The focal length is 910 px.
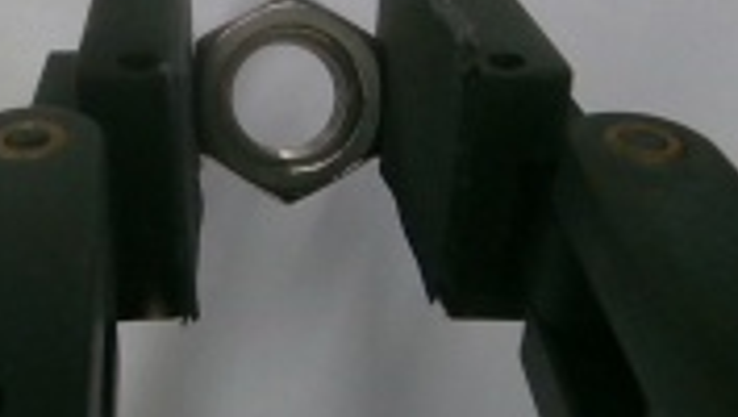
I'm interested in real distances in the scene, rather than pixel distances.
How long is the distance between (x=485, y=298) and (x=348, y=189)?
4.6 centimetres

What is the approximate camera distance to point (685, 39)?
0.484ft

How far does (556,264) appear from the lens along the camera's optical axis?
0.088 m

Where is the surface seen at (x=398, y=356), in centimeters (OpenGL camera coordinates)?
(0.4, -2.2, -14.3)

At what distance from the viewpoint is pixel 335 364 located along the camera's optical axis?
0.141 metres

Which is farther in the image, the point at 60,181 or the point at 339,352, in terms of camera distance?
the point at 339,352

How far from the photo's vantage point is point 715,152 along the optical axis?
3.34 inches

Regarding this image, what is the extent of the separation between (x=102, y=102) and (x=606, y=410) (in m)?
0.052

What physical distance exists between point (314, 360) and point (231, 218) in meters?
0.025

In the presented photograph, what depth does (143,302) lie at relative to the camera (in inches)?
3.55

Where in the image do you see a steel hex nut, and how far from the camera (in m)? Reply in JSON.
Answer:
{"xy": [289, 93], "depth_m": 0.129}

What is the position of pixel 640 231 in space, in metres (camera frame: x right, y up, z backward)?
(0.020, -0.001, -0.074)

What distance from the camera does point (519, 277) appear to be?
0.096 m

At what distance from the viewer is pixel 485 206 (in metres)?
0.091

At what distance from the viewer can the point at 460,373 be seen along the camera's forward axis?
0.475ft

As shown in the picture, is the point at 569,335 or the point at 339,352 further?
the point at 339,352

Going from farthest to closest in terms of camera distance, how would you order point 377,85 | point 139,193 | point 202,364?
point 202,364 > point 377,85 > point 139,193

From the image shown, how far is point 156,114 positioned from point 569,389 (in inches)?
1.74
